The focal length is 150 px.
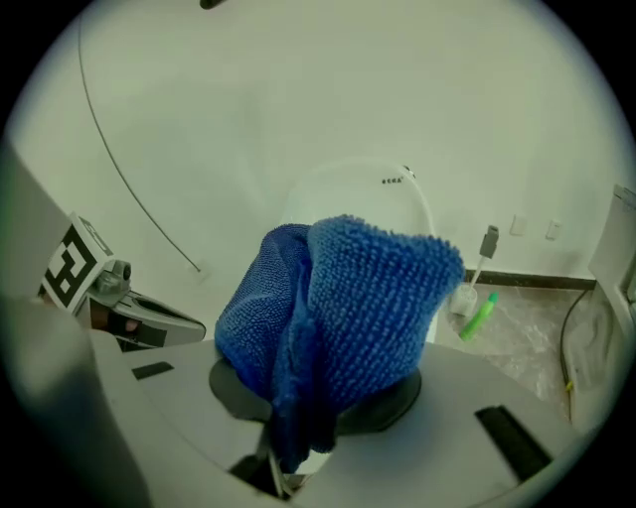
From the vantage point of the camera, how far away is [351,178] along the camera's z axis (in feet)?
1.187

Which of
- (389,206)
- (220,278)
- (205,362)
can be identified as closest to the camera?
(205,362)

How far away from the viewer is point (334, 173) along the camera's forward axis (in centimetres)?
37.4

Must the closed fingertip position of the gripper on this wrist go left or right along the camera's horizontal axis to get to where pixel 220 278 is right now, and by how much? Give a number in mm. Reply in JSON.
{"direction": "left", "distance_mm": 451}

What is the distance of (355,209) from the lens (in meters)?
0.385

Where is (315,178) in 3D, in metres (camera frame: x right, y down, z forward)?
(-0.007, -0.206, 0.398)

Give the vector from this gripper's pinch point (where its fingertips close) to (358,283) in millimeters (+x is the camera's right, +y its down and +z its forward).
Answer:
(22, -41, -51)

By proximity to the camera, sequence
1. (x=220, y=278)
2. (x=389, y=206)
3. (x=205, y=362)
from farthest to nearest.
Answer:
1. (x=220, y=278)
2. (x=389, y=206)
3. (x=205, y=362)

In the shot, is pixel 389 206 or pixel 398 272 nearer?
pixel 398 272

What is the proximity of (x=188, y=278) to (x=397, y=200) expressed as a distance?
2.696 feet

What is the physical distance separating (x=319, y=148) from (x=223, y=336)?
0.463m

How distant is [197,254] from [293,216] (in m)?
0.480

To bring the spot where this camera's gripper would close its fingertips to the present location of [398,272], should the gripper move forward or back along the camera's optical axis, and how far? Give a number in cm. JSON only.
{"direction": "back", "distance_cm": 5.7}

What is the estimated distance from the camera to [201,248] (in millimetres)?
565

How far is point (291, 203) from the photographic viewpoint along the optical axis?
1.458 ft

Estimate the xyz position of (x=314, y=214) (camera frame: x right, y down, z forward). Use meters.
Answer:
(-0.011, -0.108, 0.438)

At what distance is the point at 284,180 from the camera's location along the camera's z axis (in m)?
0.438

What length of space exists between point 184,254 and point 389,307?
758 mm

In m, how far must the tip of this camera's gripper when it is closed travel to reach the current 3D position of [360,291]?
0.068

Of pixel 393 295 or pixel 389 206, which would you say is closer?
pixel 393 295

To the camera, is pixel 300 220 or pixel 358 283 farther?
pixel 300 220

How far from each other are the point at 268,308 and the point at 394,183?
14.55 inches

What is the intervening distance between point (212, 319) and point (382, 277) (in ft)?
2.625

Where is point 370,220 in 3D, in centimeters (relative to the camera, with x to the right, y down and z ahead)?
(13.5, -7.9, 37.4)

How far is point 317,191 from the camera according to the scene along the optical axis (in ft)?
1.353

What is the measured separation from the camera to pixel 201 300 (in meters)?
0.562

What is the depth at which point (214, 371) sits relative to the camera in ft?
0.148
